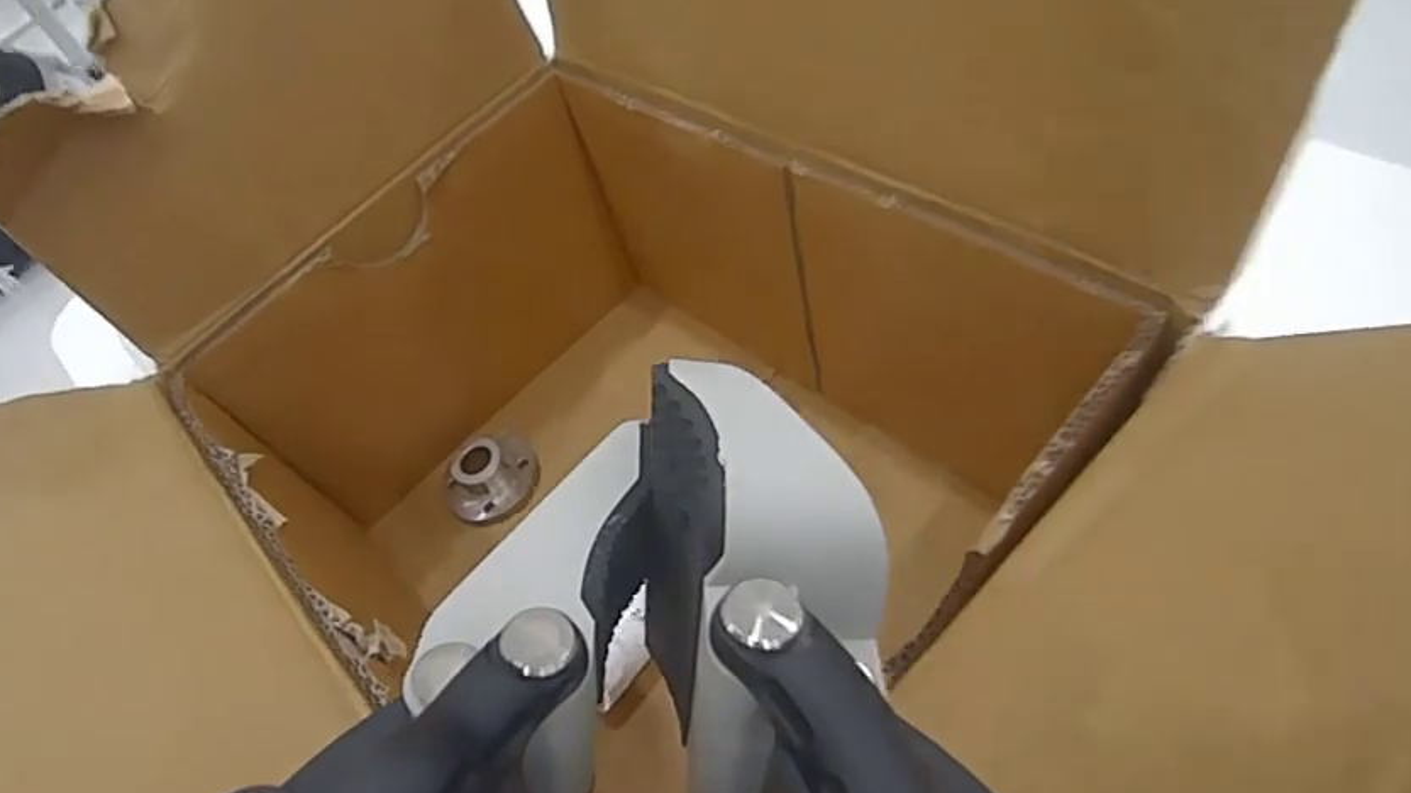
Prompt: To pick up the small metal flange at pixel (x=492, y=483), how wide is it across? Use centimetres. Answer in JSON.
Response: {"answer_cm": 4.7}

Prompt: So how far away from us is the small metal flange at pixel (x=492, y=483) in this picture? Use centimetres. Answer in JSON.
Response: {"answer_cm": 43.4}

